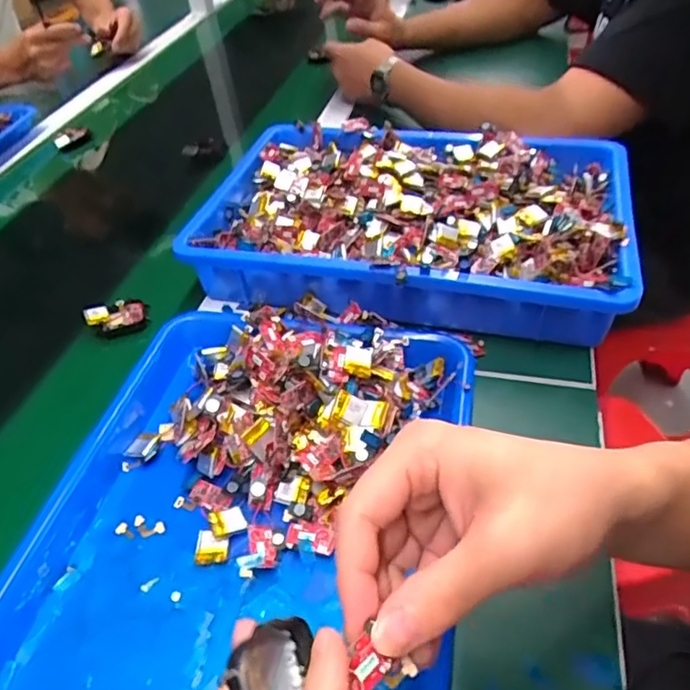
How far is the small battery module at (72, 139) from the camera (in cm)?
84.4
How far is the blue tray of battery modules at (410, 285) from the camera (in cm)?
55.1
